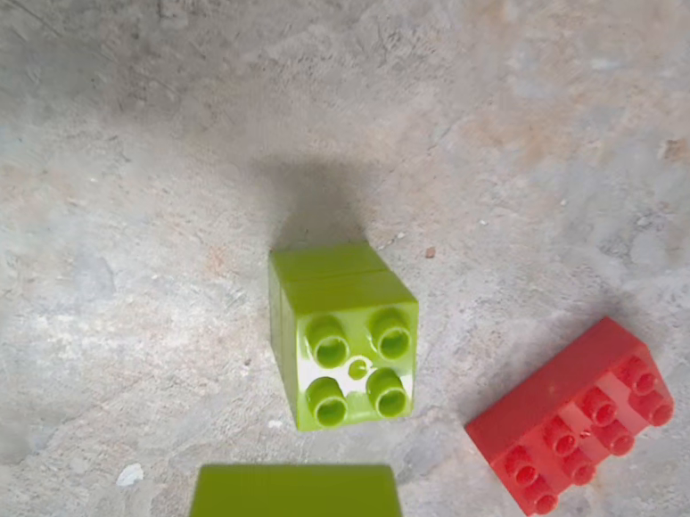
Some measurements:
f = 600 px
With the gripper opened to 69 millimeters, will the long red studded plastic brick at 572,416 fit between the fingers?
yes
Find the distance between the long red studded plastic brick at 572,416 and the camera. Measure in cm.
20 centimeters or so.
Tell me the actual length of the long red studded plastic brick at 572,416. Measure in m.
0.06 meters.
